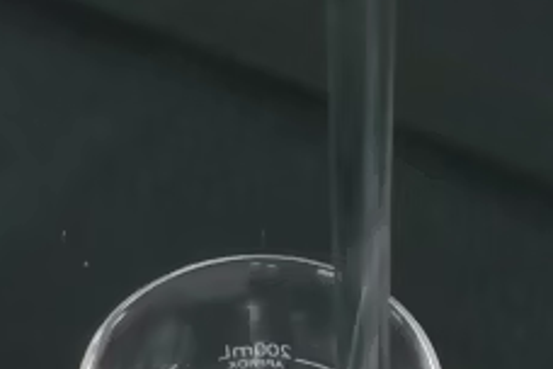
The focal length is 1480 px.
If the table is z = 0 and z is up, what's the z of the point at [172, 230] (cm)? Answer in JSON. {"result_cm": 0.0}
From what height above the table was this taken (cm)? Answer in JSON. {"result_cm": 31.2}
